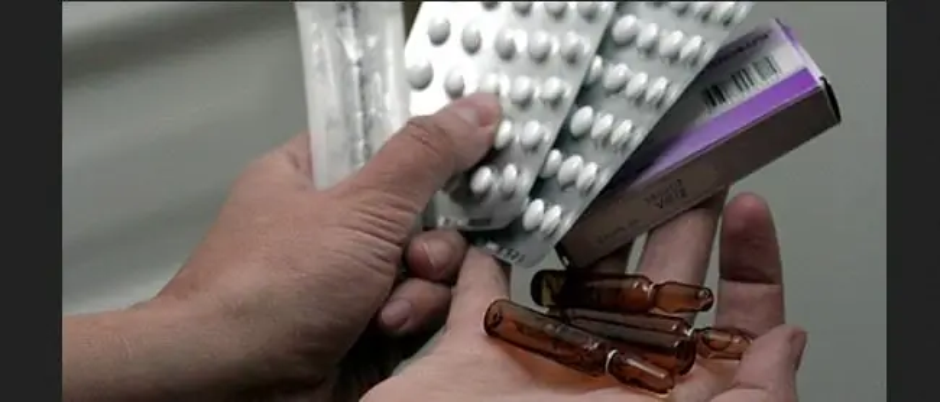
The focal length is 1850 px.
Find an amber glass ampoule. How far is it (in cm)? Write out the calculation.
Pixel: (571, 346)
Endpoints: (486, 313), (671, 385)
Size in pixels = sqrt((671 - 486)^2 + (385 - 313)^2) = 199 px
Real size: about 6.6 cm
Depth = focal length * real size / size in pixels = 1850 * 6.6 / 199 = 61.4 cm
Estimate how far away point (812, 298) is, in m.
0.69
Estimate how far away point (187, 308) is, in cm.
62.2
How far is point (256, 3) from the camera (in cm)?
79.9
